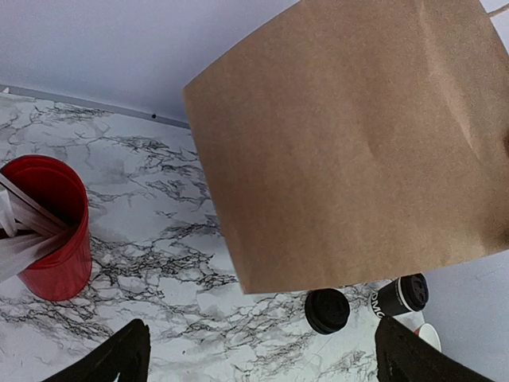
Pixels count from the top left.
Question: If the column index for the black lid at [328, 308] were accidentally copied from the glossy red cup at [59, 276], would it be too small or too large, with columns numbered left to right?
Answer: too small

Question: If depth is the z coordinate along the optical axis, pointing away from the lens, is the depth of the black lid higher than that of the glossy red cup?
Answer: yes

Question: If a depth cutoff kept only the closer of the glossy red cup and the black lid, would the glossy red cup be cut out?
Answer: no

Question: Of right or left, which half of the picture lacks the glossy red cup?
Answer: right

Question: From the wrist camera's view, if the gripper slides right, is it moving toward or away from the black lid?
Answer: toward

